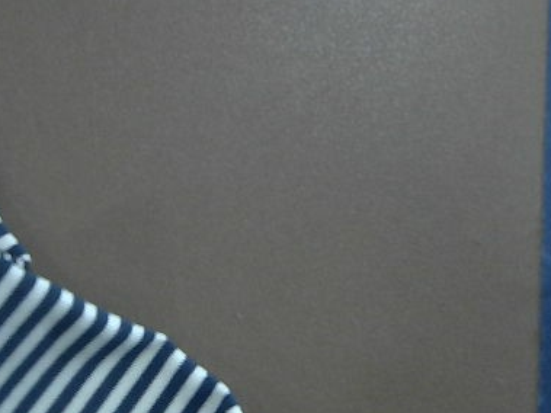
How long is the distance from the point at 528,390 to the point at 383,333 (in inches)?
1.44

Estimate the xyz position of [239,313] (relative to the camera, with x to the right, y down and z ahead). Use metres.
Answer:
(-0.009, 0.025, 0.163)

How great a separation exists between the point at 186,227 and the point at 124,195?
1.7 centimetres

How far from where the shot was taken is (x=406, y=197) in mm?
168

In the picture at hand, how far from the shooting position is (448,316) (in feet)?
0.548

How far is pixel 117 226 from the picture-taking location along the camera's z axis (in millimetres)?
162

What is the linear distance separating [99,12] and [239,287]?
0.253 feet

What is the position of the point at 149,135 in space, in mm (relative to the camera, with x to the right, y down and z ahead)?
(-31, -17, 164)

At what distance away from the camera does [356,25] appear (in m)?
0.170

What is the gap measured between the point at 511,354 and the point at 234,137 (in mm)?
84

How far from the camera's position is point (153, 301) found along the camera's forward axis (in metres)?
0.161

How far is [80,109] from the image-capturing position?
0.163m

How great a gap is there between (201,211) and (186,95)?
1.15 inches

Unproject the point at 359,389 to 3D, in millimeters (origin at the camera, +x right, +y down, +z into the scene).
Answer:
(20, 43, 164)

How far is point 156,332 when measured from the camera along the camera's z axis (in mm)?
161

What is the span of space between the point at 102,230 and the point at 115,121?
27 mm

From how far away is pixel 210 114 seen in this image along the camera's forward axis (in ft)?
0.542

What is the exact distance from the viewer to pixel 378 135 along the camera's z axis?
168 millimetres
